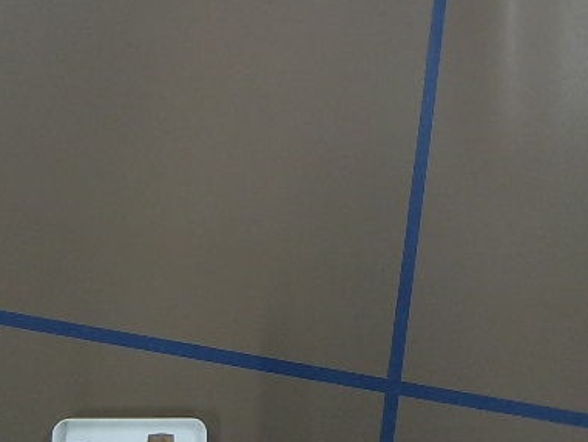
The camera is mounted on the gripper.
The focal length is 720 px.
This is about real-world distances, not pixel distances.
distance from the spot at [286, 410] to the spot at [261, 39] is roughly 11 inches
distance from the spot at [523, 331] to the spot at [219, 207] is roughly 10 inches
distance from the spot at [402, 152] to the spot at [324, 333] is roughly 6 inches
